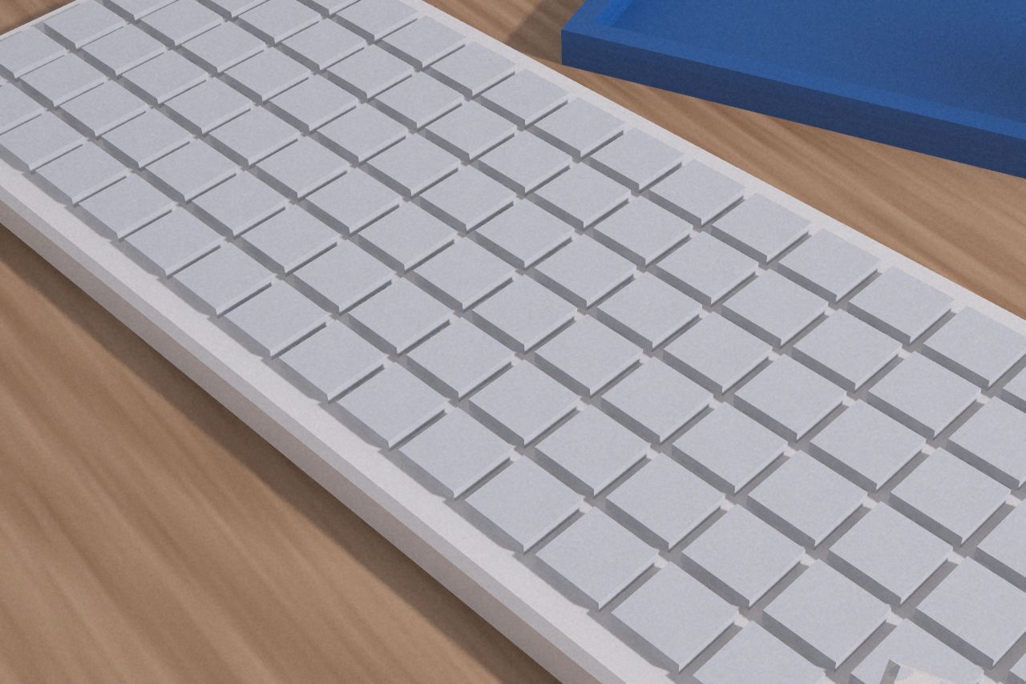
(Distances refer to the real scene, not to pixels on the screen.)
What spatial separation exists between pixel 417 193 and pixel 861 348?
112mm

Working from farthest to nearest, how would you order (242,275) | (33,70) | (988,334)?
(33,70) > (242,275) > (988,334)

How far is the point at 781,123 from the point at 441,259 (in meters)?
0.112

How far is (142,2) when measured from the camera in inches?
17.07

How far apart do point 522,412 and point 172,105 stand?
0.142 meters

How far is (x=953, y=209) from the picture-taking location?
1.254 feet

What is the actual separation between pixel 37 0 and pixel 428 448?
23.9 cm

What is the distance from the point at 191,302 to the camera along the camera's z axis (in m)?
0.347

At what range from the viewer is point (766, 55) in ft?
1.404

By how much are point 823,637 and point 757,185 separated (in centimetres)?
13.1

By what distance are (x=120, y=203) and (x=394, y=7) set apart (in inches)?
4.02

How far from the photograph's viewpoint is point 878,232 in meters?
0.377

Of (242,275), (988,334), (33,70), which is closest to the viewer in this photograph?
(988,334)

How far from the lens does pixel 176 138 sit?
38.6cm

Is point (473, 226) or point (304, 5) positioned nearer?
point (473, 226)

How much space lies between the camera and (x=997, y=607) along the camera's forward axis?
275 millimetres

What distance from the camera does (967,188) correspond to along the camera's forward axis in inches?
15.27

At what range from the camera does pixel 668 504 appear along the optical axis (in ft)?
0.969

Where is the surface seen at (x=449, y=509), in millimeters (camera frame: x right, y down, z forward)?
(-12, 32, 300)

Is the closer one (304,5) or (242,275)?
(242,275)

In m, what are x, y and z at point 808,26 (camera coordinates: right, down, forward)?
(0.083, -0.088, 0.438)

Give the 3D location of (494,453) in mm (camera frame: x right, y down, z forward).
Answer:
(-4, 22, 306)

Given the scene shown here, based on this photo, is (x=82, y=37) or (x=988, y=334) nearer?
(x=988, y=334)
